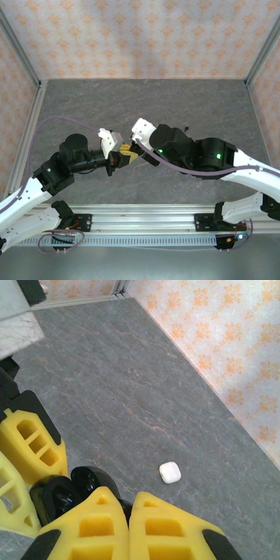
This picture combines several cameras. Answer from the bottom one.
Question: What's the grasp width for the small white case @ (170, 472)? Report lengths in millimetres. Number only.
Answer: 46

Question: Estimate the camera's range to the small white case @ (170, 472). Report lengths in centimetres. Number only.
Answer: 50.5

